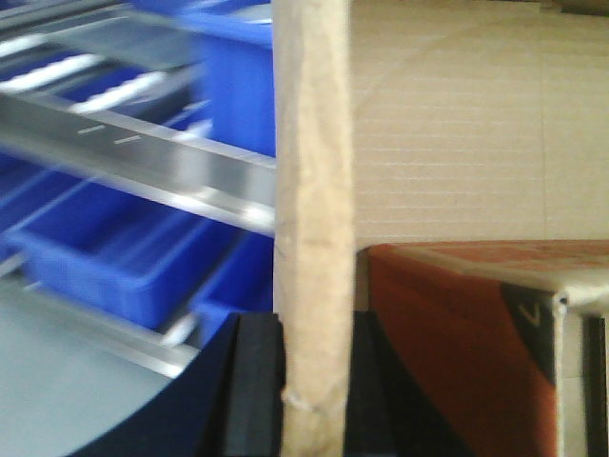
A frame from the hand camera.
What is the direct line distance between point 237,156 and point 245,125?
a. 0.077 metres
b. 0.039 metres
b.
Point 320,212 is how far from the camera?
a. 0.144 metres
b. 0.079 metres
b.
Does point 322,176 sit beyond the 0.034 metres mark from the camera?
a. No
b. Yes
b.
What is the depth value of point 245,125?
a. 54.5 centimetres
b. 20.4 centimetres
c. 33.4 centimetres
a.
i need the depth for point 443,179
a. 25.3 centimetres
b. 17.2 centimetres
a.
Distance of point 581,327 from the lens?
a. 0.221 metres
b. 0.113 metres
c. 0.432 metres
a.
